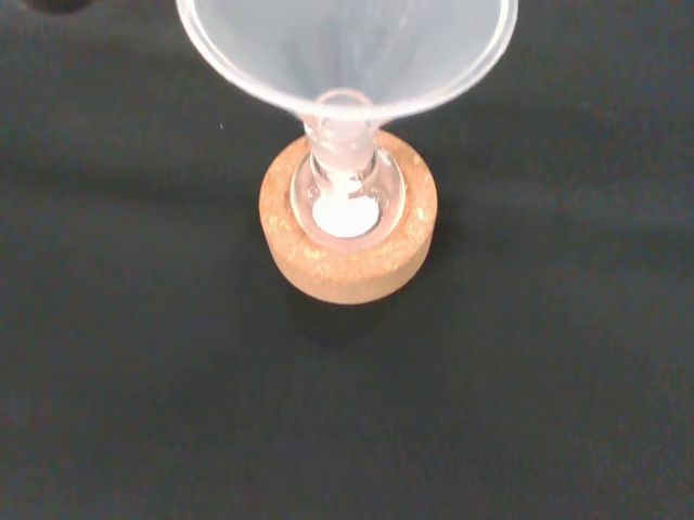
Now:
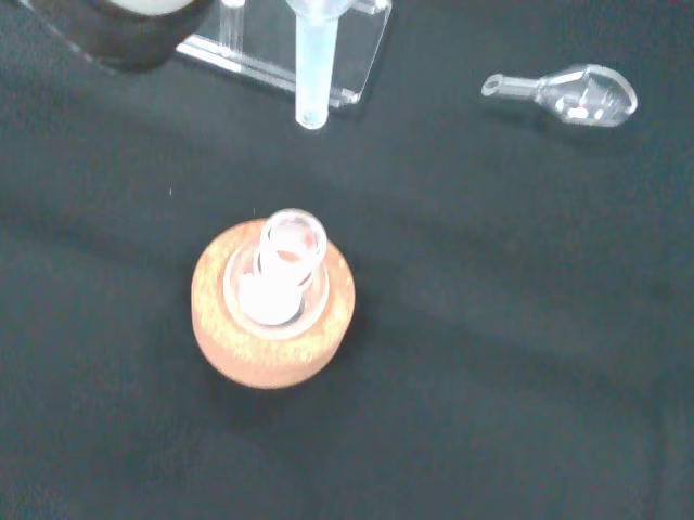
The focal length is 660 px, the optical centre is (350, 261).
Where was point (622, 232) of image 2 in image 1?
out of view
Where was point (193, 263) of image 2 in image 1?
[258, 186]
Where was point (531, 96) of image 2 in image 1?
out of view
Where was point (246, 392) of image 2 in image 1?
[335, 312]
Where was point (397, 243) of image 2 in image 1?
[477, 133]
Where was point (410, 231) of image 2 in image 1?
[490, 118]
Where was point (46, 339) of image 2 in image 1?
[126, 284]
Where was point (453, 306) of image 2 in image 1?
[550, 192]
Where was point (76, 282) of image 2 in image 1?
[146, 223]
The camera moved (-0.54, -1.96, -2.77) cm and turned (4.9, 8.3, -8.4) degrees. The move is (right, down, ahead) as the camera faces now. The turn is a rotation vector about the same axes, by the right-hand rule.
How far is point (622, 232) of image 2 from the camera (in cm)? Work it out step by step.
Match in image 1: out of view, so can't triangulate
Depth by eye ≈ 42.1 cm
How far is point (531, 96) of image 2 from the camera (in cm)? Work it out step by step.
Match in image 1: out of view, so can't triangulate
Depth by eye ≈ 44.9 cm
